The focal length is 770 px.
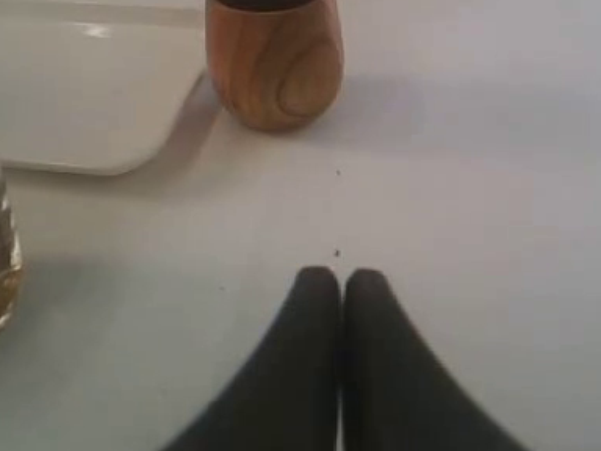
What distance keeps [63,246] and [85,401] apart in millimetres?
91

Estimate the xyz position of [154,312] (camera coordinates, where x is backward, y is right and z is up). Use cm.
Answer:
(-33.3, -6.1, -3.6)

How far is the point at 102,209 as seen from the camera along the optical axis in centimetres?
38.7

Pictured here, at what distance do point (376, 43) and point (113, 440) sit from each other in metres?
0.32

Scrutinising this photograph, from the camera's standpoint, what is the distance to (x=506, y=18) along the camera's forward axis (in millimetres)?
525

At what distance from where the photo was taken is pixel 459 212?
1.218 feet

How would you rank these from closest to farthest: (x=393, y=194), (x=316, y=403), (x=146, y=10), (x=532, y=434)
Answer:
(x=316, y=403) < (x=532, y=434) < (x=393, y=194) < (x=146, y=10)

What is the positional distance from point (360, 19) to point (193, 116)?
0.16 metres

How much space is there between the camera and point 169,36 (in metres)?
0.51

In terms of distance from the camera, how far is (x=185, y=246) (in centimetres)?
36.3

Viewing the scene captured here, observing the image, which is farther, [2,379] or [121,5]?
[121,5]

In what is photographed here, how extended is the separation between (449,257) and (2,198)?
190mm

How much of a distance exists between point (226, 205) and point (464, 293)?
0.12 m

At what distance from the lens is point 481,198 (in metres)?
0.38

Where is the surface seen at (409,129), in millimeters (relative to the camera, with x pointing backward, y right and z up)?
(-426, 61, 54)

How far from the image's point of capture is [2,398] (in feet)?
1.00

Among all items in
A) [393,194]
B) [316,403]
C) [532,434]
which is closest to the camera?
[316,403]

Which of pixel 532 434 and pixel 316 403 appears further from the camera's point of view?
pixel 532 434

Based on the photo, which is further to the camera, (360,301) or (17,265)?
(17,265)

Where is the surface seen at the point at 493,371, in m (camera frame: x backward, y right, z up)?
(-0.300, 0.074, -0.055)

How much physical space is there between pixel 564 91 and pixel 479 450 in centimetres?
41.2

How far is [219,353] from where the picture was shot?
1.032ft

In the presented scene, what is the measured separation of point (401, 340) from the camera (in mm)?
96
